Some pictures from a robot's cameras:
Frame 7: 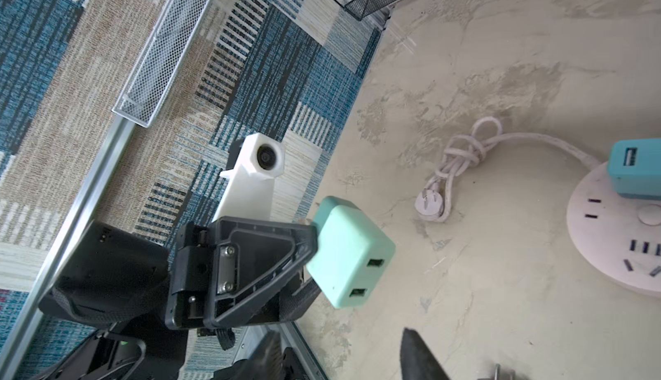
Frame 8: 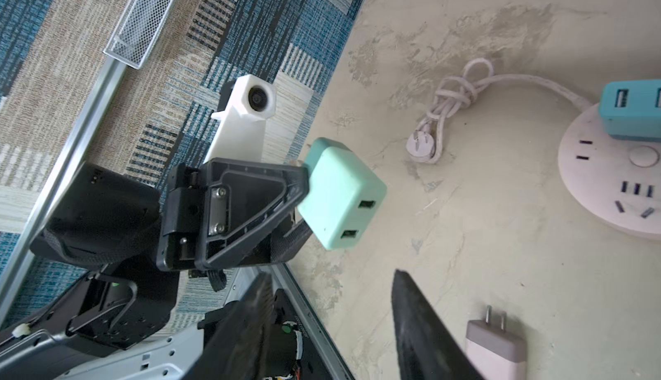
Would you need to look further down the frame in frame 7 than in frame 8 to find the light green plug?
yes
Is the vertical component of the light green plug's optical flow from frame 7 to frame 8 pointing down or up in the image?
up
